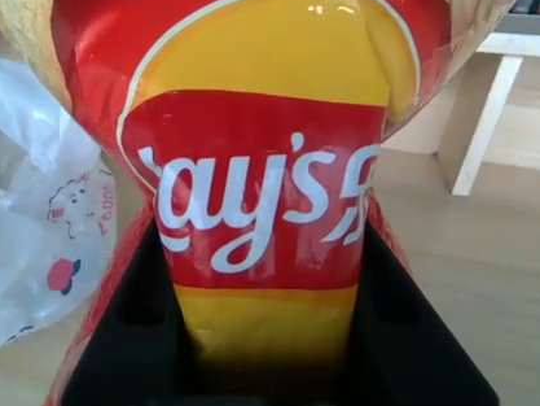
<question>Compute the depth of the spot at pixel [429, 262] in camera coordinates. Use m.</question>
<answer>0.400 m</answer>
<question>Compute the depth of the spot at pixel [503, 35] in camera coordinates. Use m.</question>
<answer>0.423 m</answer>
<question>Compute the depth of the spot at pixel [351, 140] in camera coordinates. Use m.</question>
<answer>0.068 m</answer>
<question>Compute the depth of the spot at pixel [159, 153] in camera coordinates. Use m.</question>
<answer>0.067 m</answer>
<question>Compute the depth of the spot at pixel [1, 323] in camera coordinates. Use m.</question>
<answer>0.265 m</answer>
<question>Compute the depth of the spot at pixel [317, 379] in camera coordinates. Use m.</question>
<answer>0.081 m</answer>
